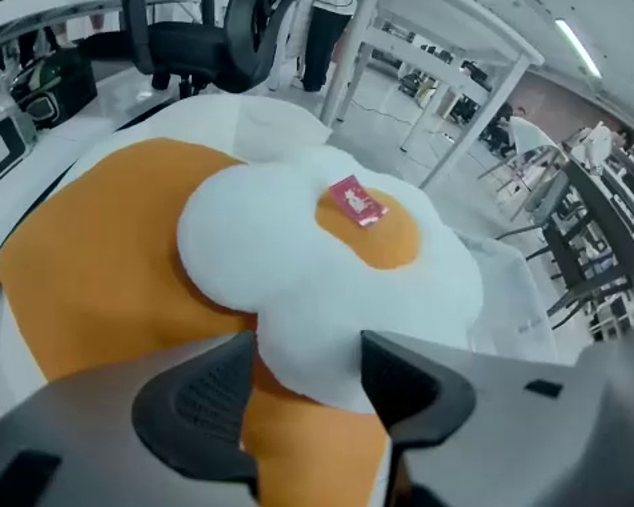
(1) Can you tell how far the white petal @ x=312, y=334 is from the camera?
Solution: Approximately 4.7 inches.
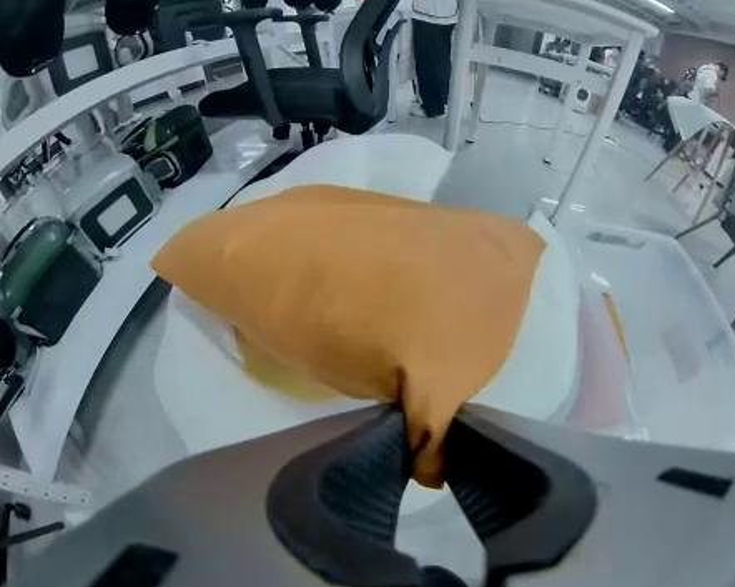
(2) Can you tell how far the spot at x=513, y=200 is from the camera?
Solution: Approximately 37.4 inches.
